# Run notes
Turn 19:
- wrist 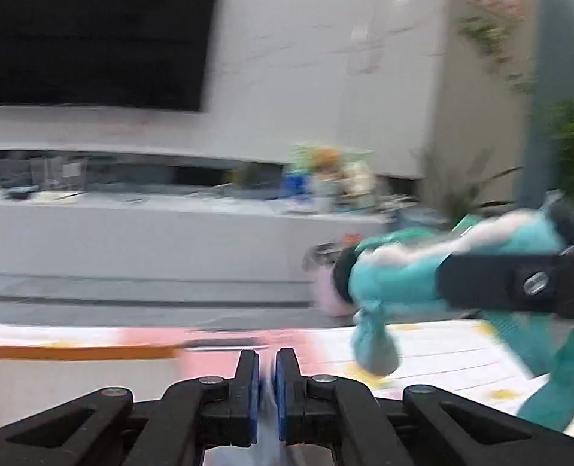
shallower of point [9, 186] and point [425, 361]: Point [425, 361].
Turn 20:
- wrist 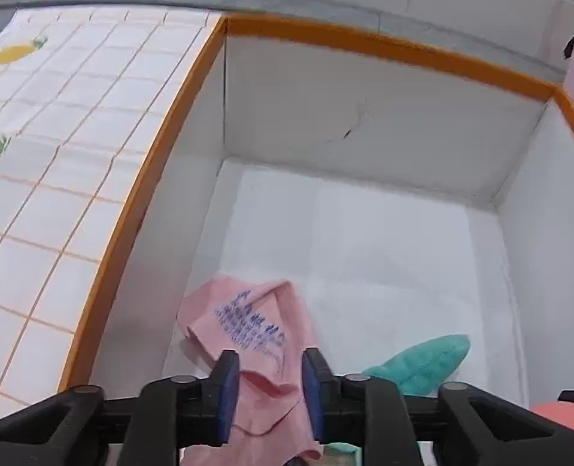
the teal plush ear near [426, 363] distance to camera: 0.6 ft.
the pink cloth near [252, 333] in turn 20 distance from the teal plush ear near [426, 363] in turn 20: 0.3 ft.
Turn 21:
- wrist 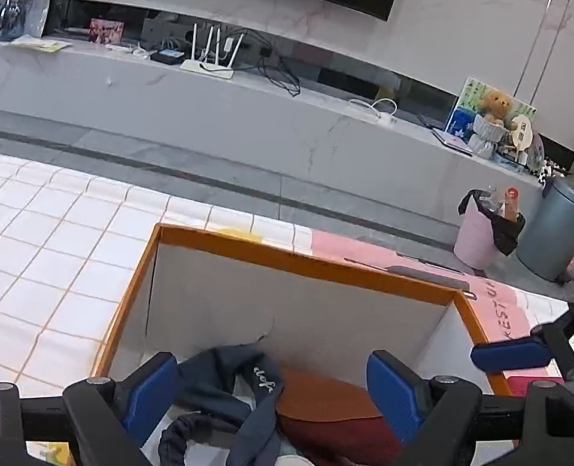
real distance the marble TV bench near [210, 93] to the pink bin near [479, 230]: 3.4 ft.
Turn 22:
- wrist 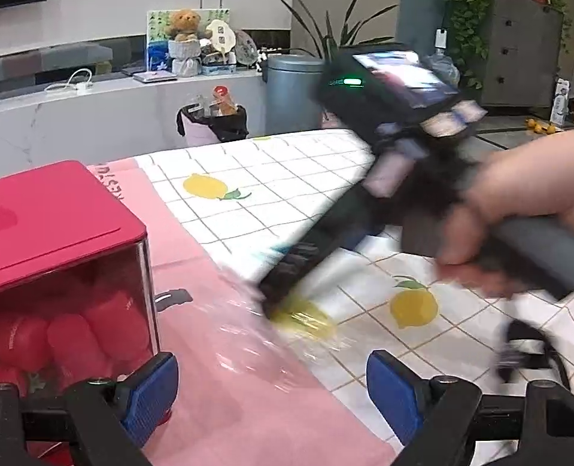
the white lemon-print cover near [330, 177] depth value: 1.8 ft.
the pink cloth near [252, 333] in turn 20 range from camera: 0.7 ft.
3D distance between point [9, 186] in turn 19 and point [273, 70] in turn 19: 4.1 ft.
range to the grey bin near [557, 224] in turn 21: 5.1 ft.
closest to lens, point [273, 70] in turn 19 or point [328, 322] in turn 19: Point [328, 322] in turn 19.
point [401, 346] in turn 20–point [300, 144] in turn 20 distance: 0.5 ft.
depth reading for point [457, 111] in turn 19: 7.3 ft.
